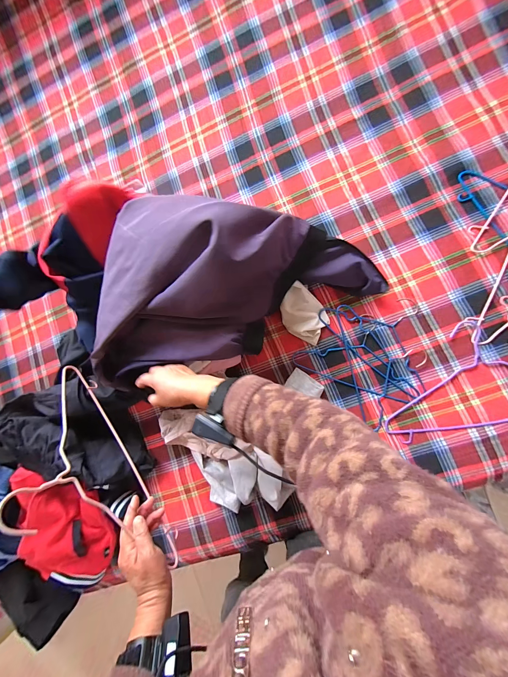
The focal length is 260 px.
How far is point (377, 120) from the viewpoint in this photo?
61.2cm

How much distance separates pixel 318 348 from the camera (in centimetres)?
61.6

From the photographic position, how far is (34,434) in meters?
0.582

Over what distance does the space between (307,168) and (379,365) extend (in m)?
0.506

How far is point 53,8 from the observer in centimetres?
75.7

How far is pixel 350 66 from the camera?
62.8 cm

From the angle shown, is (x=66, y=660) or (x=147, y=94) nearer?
(x=147, y=94)

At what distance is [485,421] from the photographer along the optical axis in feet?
1.765

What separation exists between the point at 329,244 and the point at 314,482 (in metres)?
0.469

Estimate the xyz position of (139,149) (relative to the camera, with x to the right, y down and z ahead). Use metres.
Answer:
(-0.314, -0.517, 0.711)

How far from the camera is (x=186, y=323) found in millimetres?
481

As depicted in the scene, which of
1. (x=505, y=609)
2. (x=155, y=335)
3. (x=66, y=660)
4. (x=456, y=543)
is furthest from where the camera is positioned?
(x=66, y=660)

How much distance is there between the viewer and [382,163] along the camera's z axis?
610mm

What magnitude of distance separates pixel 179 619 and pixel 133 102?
1.107 m

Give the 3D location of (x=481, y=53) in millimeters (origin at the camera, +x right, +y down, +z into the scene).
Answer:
(504, -632, 575)

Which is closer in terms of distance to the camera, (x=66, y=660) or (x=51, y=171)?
(x=51, y=171)

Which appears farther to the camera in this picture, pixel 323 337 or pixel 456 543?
pixel 323 337

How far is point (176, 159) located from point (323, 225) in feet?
1.416

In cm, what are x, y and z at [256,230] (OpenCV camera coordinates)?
(0.4, -19.0, 45.6)

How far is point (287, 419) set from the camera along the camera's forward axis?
318 mm

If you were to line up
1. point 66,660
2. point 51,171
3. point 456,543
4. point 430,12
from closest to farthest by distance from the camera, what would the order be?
point 456,543 < point 430,12 < point 51,171 < point 66,660

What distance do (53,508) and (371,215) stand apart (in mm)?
988

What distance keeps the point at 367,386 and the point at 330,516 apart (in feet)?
1.388
